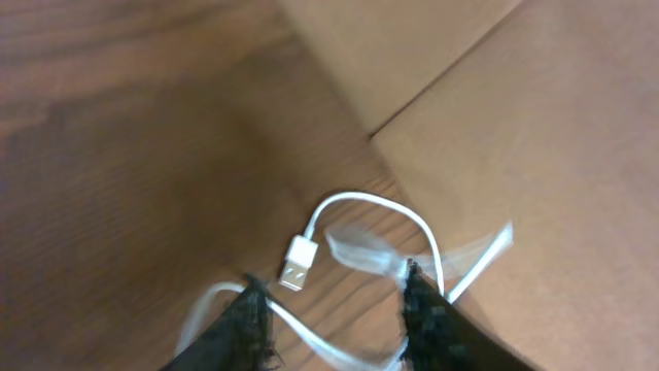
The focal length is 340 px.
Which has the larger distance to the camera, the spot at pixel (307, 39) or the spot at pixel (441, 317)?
It's the spot at pixel (307, 39).
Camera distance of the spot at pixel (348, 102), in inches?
I'd estimate 8.4 inches.
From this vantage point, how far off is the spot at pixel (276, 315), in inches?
Approximately 6.4 inches.
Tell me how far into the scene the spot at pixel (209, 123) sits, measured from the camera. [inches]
It's roughly 7.2 inches from the lens.
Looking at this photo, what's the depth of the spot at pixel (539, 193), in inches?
The depth is 5.7 inches.
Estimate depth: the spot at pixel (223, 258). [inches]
Somewhere near 6.3 inches.
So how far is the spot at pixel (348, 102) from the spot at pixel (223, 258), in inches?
4.7 inches
